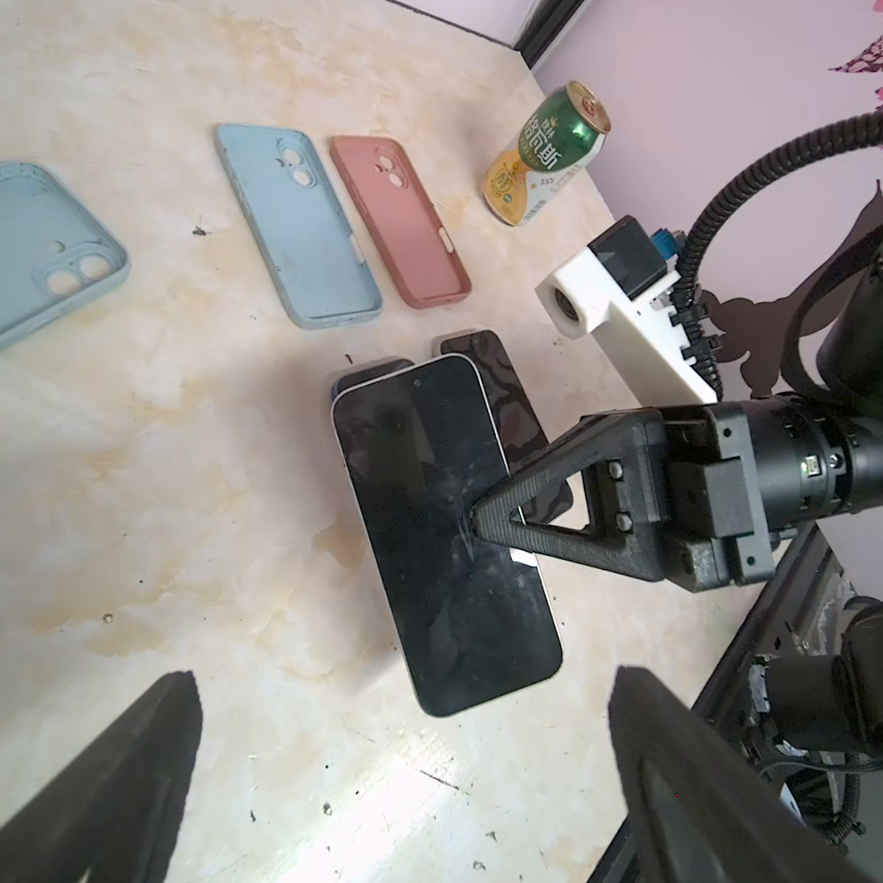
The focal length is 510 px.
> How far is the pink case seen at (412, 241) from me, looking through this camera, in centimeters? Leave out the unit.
41.7
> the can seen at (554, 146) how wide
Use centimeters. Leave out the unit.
6.0
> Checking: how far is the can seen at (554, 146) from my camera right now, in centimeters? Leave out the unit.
44.5
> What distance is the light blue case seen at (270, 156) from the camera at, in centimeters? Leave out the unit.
36.6
